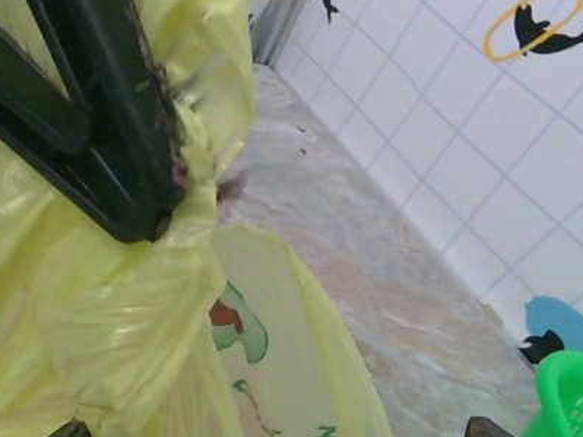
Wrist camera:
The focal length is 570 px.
**depth of the point at (523, 161)
Give it in meters. Use a full sentence.**
The range from the camera to the point at (523, 161) is 0.609m.

**Does the point at (393, 162) or the point at (119, 2) sit farther from the camera? Use a full sentence.**
Of the point at (393, 162) and the point at (119, 2), the one farther from the camera is the point at (393, 162).

**How far is the point at (367, 28) beyond the point at (551, 313) as seen from the camera in meters? Use a full sentence.**
Measured from the camera, the point at (367, 28) sits behind the point at (551, 313) by 0.165m.

**Report the point-to-point distance between the point at (497, 186) and the point at (551, 313). Give it in meters. Use a full sentence.**
As the crow flies, the point at (497, 186) to the point at (551, 313) is 0.144m.

**what is distance of the point at (550, 369) to the camera
Give it in meters. Tell me briefly.**
The point at (550, 369) lies at roughly 0.400m from the camera.

**Depth of the point at (497, 186) from the viewer in meters? Use a full sentence.**
In camera coordinates, the point at (497, 186) has a depth of 0.631m.

**Measure the point at (523, 161) to the point at (550, 369), straight line. Give it in meters. Use a full sentence.**
Measured in 3D, the distance from the point at (523, 161) to the point at (550, 369) is 0.273m.

**Could you work out the distance between the point at (119, 2) and the point at (367, 28) in meters? Use a full sentence.**
The estimated distance from the point at (367, 28) to the point at (119, 2) is 0.736m.

